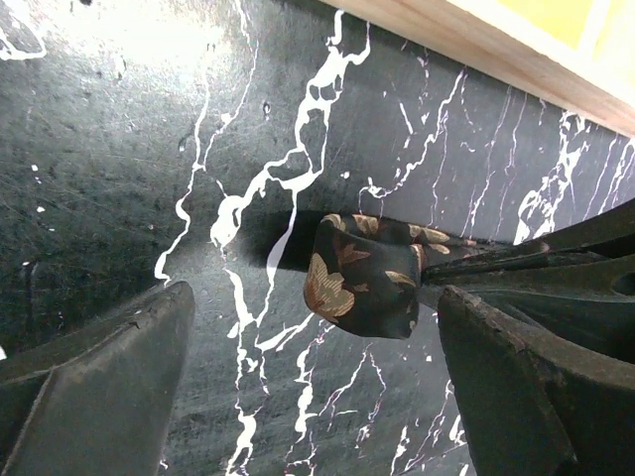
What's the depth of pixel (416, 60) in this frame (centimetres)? 19.2 cm
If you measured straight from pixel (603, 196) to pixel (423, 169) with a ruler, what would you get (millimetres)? 234 mm
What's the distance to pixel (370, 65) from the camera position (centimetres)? 17.9 cm
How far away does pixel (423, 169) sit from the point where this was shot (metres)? 0.217 m
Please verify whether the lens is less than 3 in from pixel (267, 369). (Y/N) N
